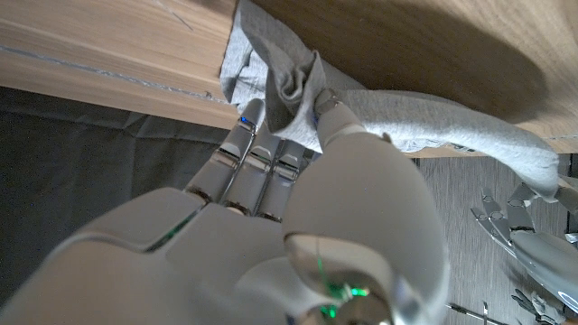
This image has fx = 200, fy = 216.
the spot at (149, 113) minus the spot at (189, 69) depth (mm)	275
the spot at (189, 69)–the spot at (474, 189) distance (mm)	1891
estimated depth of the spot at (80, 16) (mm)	189
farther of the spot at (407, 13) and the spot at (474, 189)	spot at (474, 189)
